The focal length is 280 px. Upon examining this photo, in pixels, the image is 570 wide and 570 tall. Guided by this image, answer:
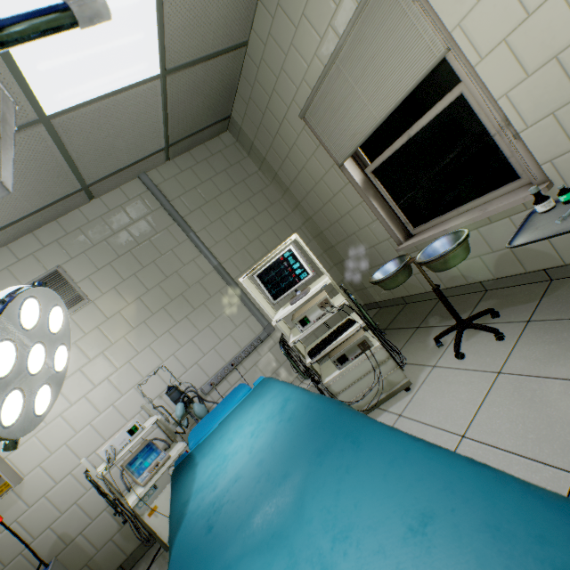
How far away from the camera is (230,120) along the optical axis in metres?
3.85

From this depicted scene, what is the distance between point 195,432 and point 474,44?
3.00m

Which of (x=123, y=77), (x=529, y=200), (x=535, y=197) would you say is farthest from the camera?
(x=123, y=77)

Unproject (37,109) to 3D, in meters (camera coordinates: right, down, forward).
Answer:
(-1.73, -1.22, 1.99)

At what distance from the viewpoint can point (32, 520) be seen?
2.61 meters

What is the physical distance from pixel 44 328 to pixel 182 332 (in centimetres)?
213

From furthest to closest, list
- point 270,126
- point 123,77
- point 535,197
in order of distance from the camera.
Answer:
point 270,126 → point 123,77 → point 535,197

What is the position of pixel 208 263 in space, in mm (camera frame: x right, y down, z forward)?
(-962, -276, 3602)

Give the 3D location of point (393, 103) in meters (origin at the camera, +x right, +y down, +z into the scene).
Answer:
(0.83, -1.39, 2.19)

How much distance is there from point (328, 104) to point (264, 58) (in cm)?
89

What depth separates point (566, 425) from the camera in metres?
1.33

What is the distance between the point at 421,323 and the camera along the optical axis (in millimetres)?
2938

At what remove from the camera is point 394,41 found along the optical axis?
1.94 m

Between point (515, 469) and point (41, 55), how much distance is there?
341 centimetres

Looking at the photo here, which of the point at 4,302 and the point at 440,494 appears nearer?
the point at 440,494

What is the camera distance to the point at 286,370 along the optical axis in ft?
12.1

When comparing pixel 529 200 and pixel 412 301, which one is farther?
pixel 412 301

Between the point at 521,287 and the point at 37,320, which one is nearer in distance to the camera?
the point at 37,320

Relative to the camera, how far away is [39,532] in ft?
8.58

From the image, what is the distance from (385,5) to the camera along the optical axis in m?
1.85

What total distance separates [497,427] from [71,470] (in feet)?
11.8

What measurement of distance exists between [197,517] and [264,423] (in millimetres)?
418

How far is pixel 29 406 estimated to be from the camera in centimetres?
117
